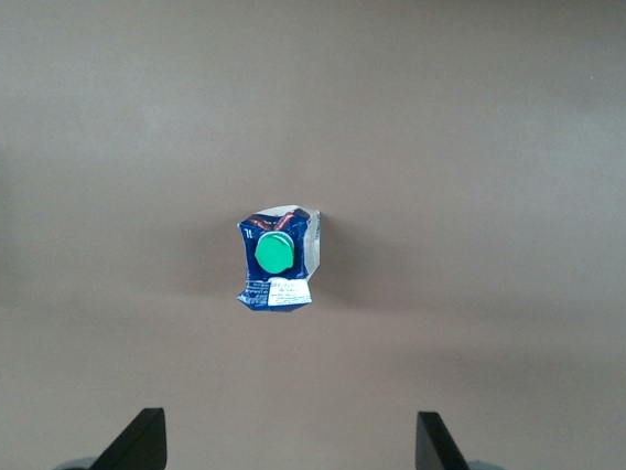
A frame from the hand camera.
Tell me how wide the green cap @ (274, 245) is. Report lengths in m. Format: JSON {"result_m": 0.032}
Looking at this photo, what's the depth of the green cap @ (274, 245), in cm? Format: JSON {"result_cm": 34.6}
